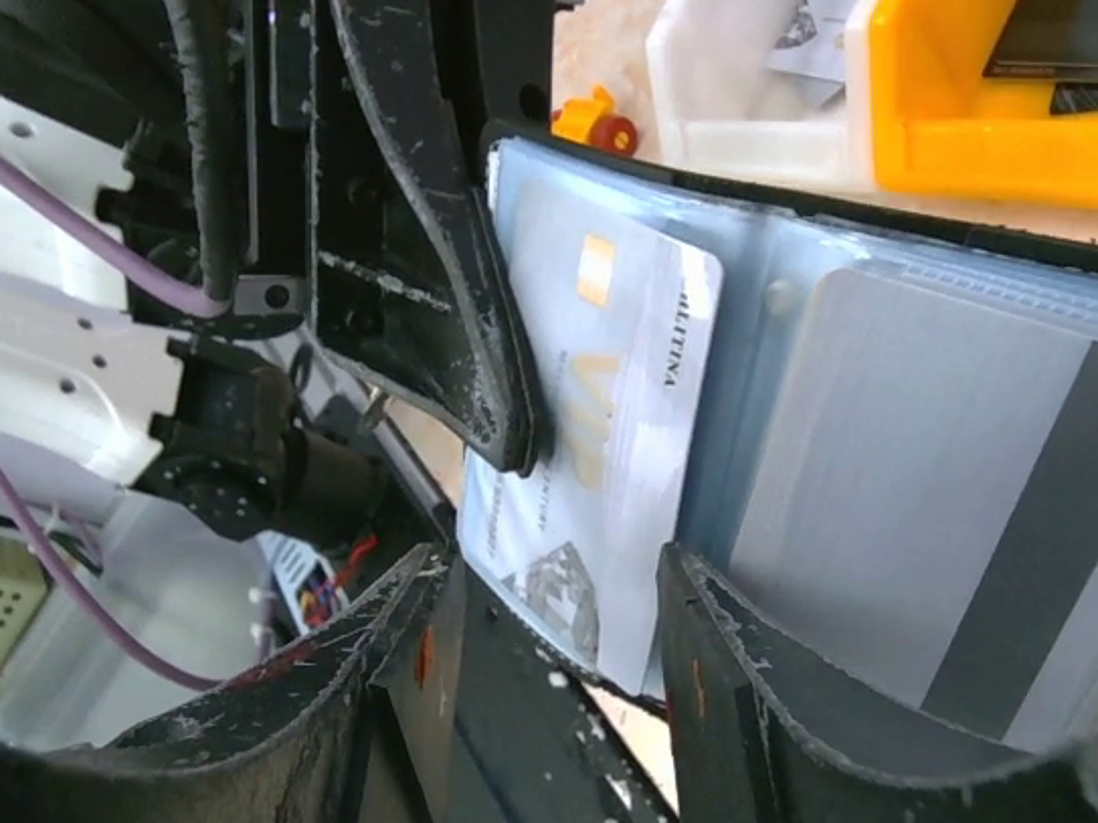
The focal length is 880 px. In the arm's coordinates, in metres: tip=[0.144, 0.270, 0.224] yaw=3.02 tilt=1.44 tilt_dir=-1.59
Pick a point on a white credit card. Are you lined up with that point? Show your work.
White credit card: at (617, 288)
Going straight down, the gripper lands at: (599, 583)
Offset right in the picture ≈ 0.025 m
Offset up in the picture ≈ 0.036 m
Picture right, in the arm's axes = (cos(yaw), sin(yaw)) = (cos(3.02), sin(3.02)) = (-0.993, 0.121)
Picture up, in the arm's axes = (-sin(yaw), cos(yaw)) = (-0.121, -0.993)
Move = offset right × picture right + offset up × picture up = 0.025 × (-0.993, 0.121) + 0.036 × (-0.121, -0.993) = (-0.029, -0.033) m
Goal = tip + move = (0.144, 0.270) + (-0.029, -0.033) = (0.115, 0.237) m
Distance to move = √((-0.029)² + (-0.033)²) = 0.044 m
Lined up (within 0.02 m)? 0.044 ≥ 0.02, so no
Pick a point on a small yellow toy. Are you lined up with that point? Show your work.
Small yellow toy: at (581, 116)
Going straight down, the gripper lands at: (599, 583)
Offset right in the picture ≈ -0.120 m
Offset up in the picture ≈ 0.368 m
Picture right, in the arm's axes = (cos(yaw), sin(yaw)) = (cos(3.02), sin(3.02)) = (-0.993, 0.121)
Picture up, in the arm's axes = (-sin(yaw), cos(yaw)) = (-0.121, -0.993)
Move = offset right × picture right + offset up × picture up = -0.120 × (-0.993, 0.121) + 0.368 × (-0.121, -0.993) = (0.075, -0.380) m
Goal = tip + move = (0.144, 0.270) + (0.075, -0.380) = (0.219, -0.110) m
Distance to move = √(0.075² + (-0.380)²) = 0.387 m
Lined up (within 0.02 m)? 0.387 ≥ 0.02, so no
